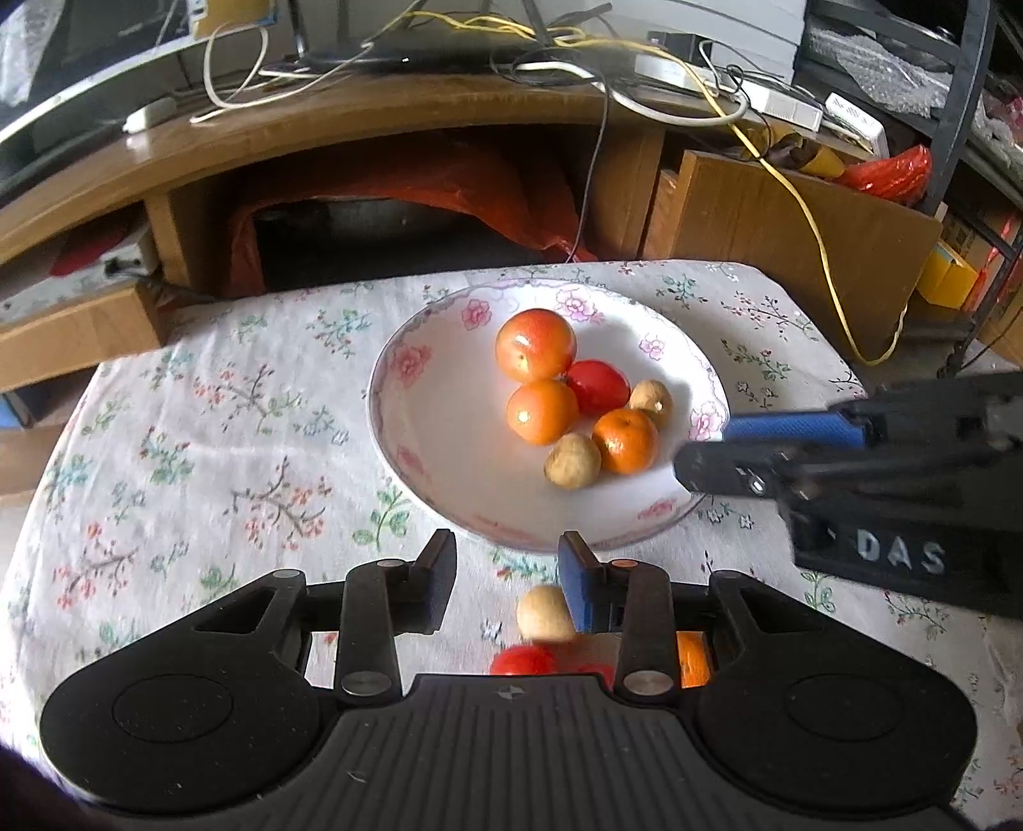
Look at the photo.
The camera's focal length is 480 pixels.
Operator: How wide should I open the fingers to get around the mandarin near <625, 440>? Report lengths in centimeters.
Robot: Just about 3.0 cm.
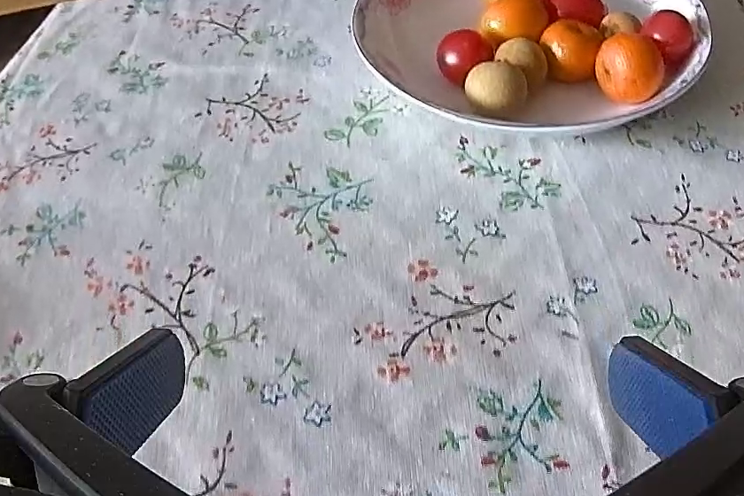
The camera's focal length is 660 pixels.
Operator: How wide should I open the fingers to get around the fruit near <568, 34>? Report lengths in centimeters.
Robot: Just about 2.6 cm.
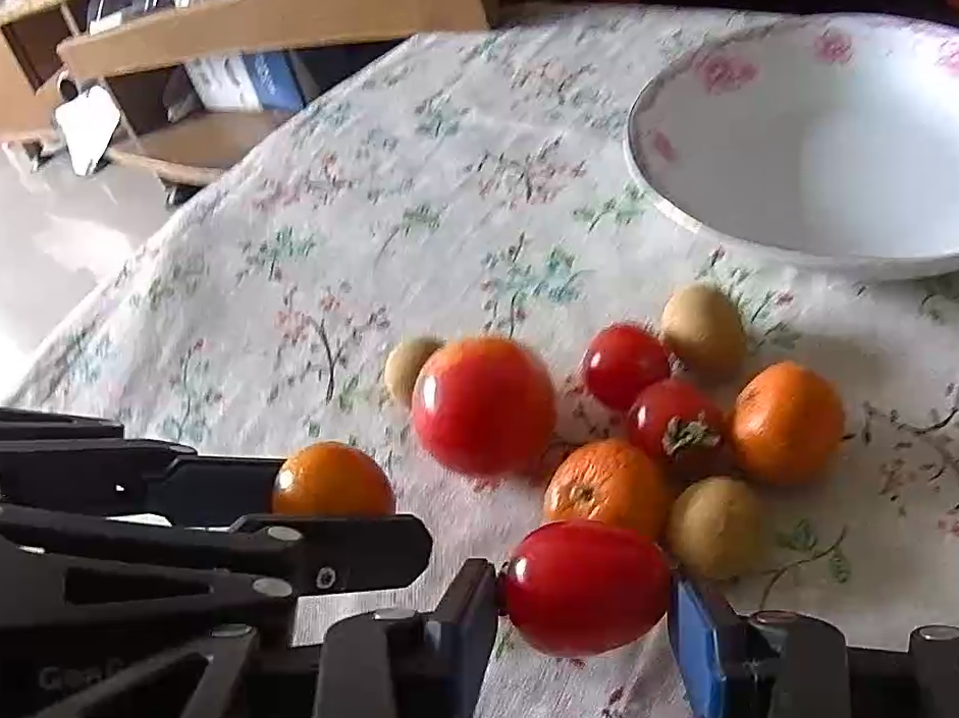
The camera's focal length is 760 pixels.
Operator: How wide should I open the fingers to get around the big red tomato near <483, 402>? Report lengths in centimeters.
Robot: Just about 4.2 cm.
